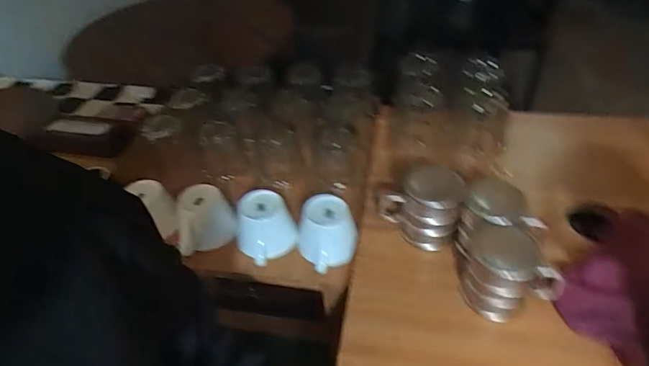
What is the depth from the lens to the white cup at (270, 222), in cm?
63.5
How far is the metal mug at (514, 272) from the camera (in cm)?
50.8
